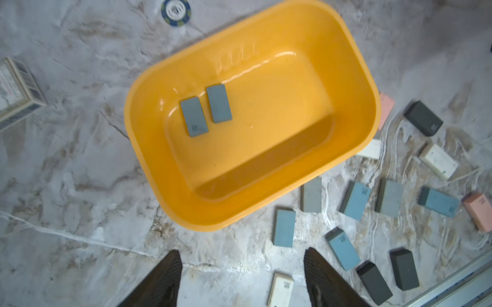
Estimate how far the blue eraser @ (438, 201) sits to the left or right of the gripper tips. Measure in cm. 26.3 cm right.
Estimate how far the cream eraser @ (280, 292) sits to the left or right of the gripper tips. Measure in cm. 4.8 cm right.
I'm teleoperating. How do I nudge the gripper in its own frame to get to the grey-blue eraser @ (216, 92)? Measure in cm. 3.5 cm left / 6.1 cm up / 17.2 cm forward.
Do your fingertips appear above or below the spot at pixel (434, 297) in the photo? Above.
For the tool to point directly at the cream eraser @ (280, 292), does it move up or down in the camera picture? Down.
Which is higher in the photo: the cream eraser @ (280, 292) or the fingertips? The fingertips.
